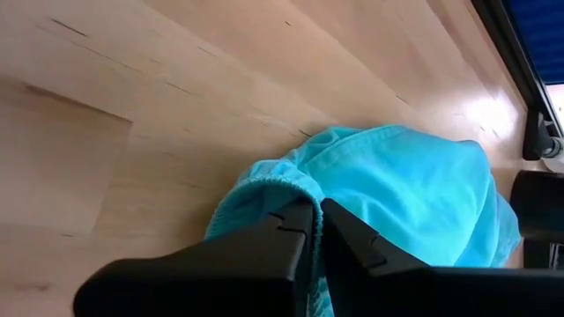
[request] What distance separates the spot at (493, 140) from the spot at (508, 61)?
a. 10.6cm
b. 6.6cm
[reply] a
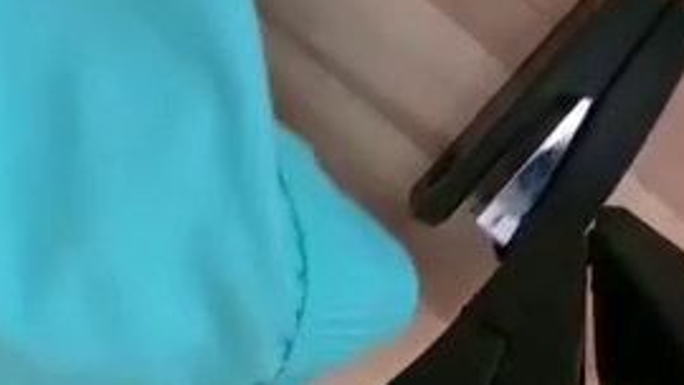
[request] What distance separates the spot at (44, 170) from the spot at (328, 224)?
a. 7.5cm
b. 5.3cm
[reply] a
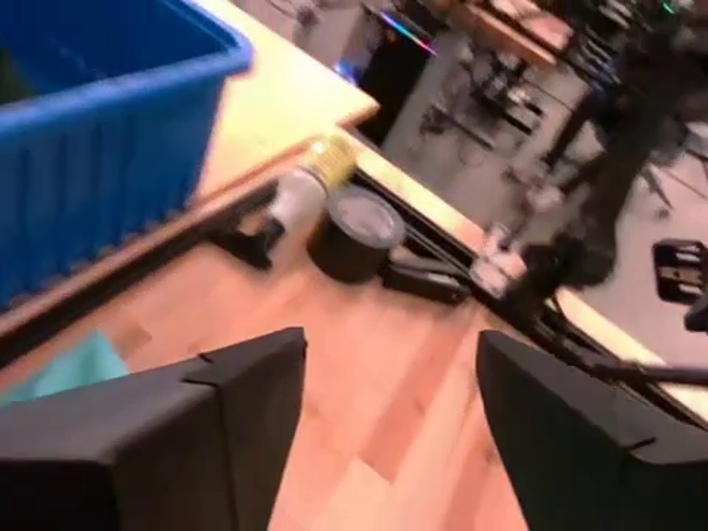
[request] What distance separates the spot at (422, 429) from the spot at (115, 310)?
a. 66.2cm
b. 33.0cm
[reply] b
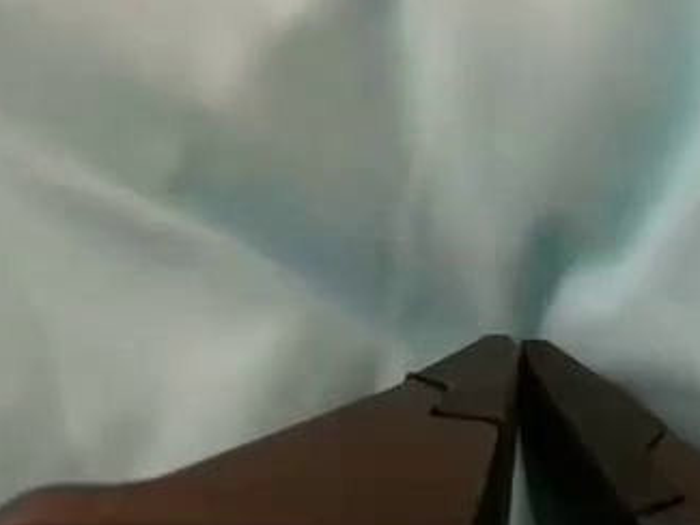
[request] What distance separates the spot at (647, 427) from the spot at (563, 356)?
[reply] 2.4cm
